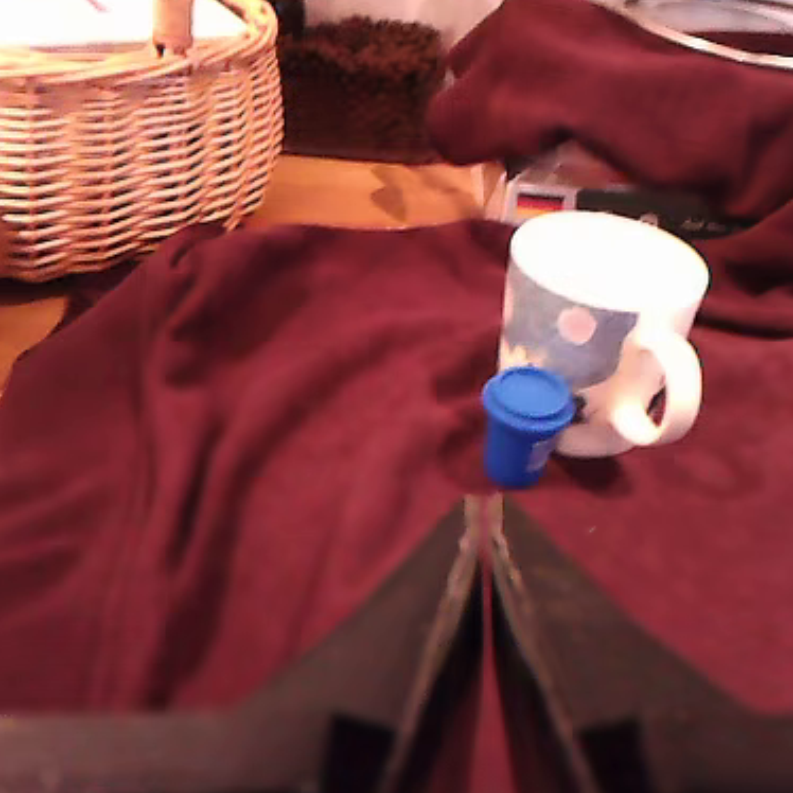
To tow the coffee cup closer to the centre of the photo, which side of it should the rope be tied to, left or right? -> left
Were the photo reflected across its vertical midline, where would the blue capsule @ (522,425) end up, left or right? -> left
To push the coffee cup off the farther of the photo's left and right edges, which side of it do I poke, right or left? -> right
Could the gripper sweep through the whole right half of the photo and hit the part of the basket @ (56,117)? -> no
